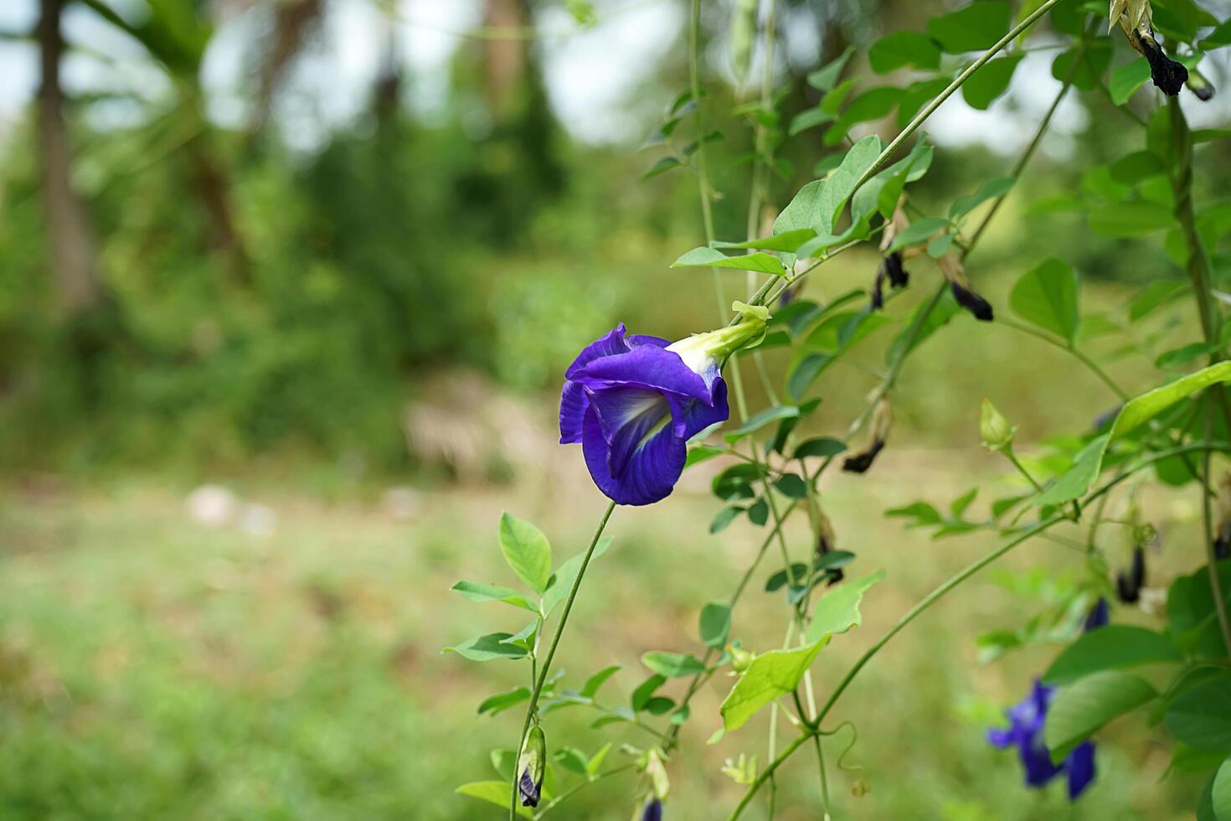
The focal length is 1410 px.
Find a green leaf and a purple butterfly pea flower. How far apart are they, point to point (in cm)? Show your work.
Green leaf: at (1110, 653), depth ≈ 44.5 cm
Purple butterfly pea flower: at (649, 403), depth ≈ 30.5 cm
Gap in the image plane ≈ 16.8 cm
Depth gap = 44.5 - 30.5 = 14.0 cm
Total distance = sqrt(gap in the image plane^2 + depth gap^2) = sqrt(16.8^2 + 14.0^2) = 21.9 cm
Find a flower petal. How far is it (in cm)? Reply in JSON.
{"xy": [646, 373], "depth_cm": 29.4}
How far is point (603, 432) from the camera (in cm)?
30.3
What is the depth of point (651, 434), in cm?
30.5
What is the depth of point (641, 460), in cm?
30.4
